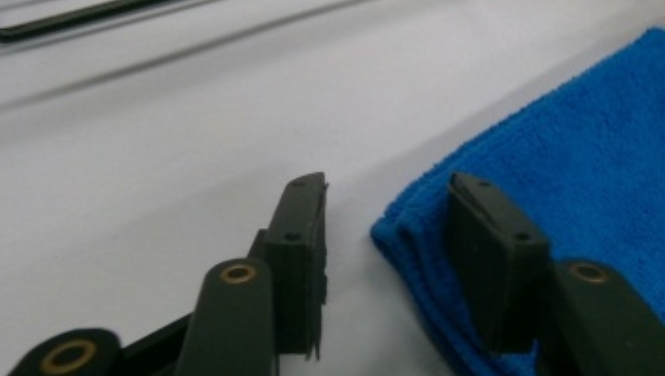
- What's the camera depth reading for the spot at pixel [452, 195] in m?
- 0.09 meters
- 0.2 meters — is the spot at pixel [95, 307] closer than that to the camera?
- yes
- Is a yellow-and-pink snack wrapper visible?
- no
